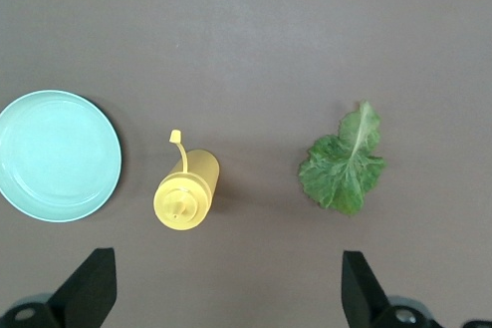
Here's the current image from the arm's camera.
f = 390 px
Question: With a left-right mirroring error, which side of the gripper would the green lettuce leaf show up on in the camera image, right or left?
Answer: left

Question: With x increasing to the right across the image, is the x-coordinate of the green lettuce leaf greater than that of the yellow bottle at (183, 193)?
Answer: yes

